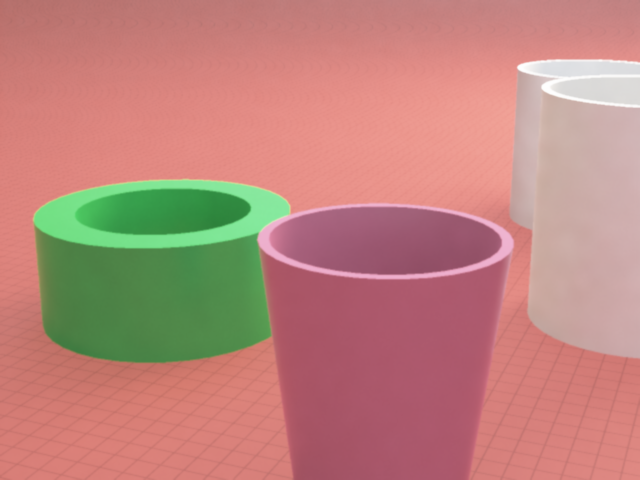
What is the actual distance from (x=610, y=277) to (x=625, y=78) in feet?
0.351

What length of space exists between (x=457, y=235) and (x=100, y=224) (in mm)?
217

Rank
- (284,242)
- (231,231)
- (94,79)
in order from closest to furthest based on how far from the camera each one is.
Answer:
1. (284,242)
2. (231,231)
3. (94,79)

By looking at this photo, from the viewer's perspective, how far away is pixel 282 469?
0.322 m

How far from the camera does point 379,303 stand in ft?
0.803

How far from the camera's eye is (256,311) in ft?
1.362

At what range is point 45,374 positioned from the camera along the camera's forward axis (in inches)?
15.39

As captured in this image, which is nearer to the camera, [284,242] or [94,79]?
[284,242]

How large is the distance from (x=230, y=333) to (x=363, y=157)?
371 mm

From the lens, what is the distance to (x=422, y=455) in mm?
265

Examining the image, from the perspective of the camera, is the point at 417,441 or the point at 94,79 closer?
the point at 417,441

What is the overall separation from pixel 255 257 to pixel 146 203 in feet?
0.295

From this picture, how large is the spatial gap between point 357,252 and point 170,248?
0.349ft

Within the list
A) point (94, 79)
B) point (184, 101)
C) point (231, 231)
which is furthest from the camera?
point (94, 79)

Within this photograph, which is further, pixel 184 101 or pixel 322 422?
pixel 184 101

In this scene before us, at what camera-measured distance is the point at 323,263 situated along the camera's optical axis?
0.303 metres

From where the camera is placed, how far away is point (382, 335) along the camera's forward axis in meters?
0.248

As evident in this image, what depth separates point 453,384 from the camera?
0.852ft

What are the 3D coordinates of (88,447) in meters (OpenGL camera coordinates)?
(-0.077, -0.069, -0.336)

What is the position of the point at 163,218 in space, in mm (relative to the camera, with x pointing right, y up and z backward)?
(-74, 10, -479)

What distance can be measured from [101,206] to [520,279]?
205 mm

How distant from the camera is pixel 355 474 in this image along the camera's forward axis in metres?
0.267

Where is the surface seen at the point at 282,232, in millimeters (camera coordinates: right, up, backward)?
(-11, 2, -288)
